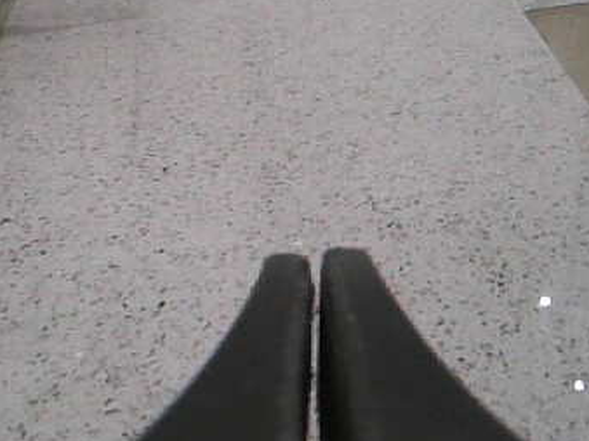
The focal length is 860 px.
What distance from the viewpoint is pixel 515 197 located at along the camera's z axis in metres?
0.300

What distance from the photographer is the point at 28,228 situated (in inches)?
12.59

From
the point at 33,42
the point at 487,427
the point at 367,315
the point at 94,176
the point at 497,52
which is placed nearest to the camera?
the point at 487,427

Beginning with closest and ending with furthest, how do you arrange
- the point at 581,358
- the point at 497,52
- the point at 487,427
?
the point at 487,427 → the point at 581,358 → the point at 497,52

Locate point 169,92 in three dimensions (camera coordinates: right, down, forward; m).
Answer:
(-0.059, -0.060, 0.402)

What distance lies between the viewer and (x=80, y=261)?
0.299 metres

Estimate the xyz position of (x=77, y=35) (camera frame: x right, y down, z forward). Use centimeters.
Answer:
(-12.3, -10.4, 48.0)

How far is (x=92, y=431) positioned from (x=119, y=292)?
56mm

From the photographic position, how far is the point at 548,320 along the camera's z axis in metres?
0.249

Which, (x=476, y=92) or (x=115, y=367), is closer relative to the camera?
(x=115, y=367)

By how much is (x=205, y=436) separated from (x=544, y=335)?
18.5cm

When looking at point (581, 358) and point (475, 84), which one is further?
point (475, 84)

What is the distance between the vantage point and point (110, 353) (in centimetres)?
26.0

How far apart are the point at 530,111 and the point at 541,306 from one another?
0.118 metres

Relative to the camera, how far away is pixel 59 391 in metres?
0.251

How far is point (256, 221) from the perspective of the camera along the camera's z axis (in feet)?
1.002

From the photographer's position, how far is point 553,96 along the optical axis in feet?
1.166

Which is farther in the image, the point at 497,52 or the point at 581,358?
the point at 497,52

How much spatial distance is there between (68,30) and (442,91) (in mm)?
232

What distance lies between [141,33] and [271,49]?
0.086 meters

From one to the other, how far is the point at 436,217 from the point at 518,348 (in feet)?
0.212

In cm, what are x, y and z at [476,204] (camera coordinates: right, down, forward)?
(6.3, -0.6, 29.8)

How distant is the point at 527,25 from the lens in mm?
418
